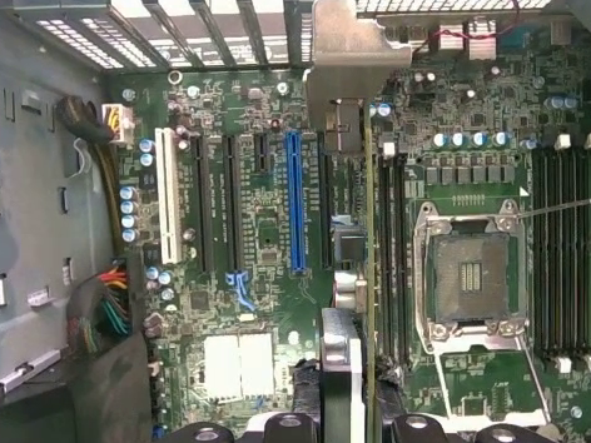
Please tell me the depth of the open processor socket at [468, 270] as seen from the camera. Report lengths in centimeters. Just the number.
32.5
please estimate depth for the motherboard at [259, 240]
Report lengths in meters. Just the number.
0.329
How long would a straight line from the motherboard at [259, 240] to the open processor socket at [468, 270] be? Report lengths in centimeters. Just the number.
14.2
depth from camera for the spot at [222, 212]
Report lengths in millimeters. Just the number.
328
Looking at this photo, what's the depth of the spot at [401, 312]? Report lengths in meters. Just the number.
0.327
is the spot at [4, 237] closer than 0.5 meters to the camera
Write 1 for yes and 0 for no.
1
